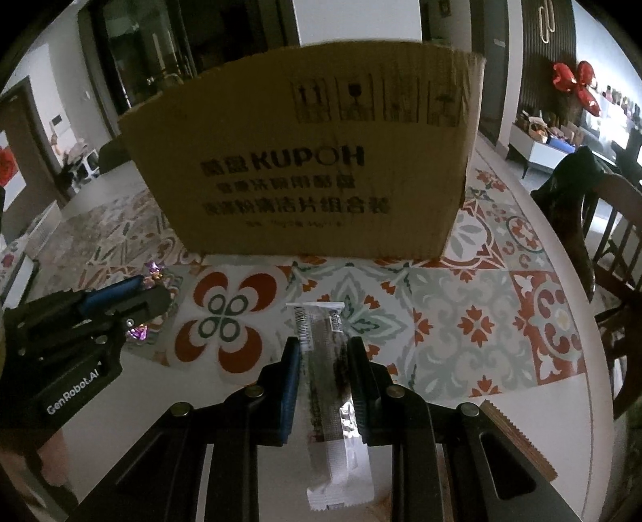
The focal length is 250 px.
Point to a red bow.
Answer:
[575,85]

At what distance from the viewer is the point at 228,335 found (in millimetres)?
163

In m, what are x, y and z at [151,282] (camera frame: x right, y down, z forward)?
(-0.117, 0.013, 0.143)

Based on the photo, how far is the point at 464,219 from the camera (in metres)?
0.209

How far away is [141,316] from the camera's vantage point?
0.112 metres

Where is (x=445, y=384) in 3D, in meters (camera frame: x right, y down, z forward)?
(0.074, 0.072, 0.121)

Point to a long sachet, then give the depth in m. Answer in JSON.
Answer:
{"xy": [326, 379], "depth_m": 0.096}

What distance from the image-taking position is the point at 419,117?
9.9 cm

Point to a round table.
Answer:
(522, 403)

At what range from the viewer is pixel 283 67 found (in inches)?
3.53

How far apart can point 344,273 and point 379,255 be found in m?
0.029

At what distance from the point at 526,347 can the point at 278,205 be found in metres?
0.199

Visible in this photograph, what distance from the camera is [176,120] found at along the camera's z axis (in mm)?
114

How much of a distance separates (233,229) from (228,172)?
0.053 m

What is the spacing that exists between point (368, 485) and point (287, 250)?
0.168 metres

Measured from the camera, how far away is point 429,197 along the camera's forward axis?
13.4 cm

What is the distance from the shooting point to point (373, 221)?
0.520 feet

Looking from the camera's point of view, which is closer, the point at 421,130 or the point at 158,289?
the point at 421,130

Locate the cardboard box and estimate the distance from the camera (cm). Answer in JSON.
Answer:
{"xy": [315, 159], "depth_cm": 12.9}

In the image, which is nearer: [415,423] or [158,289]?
[415,423]

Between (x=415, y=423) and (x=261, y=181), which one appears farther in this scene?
(x=261, y=181)
